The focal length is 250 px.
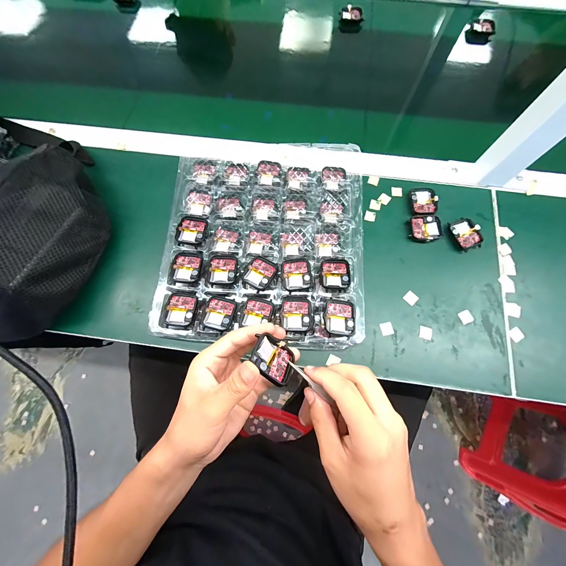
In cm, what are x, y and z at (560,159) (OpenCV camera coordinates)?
(101.3, -45.2, 93.0)

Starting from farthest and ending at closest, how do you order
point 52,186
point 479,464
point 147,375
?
1. point 479,464
2. point 147,375
3. point 52,186

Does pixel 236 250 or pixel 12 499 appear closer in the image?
pixel 236 250

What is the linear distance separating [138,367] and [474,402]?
119.5 centimetres

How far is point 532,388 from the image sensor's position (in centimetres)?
31.3

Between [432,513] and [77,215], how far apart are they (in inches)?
51.90

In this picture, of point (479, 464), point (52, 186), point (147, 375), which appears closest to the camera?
point (52, 186)

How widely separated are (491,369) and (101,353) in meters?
1.266

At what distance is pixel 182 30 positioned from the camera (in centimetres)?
83.1

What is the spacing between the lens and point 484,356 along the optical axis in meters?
0.326

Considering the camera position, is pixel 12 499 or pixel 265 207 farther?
pixel 12 499

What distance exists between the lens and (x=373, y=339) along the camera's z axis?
33.4cm

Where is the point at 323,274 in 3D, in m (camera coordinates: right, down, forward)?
(0.053, -0.011, 0.333)

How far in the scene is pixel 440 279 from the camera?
355 mm

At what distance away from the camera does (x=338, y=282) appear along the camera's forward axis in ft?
1.073

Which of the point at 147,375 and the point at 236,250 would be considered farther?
the point at 147,375

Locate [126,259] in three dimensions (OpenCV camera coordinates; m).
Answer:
(-0.231, -0.035, 0.378)

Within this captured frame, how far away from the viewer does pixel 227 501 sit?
34.5 centimetres

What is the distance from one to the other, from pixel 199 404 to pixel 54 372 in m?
1.148

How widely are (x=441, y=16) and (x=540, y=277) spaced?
59.1 centimetres

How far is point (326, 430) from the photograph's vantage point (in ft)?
0.734

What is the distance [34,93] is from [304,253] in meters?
0.516

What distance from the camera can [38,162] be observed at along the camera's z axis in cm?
32.6
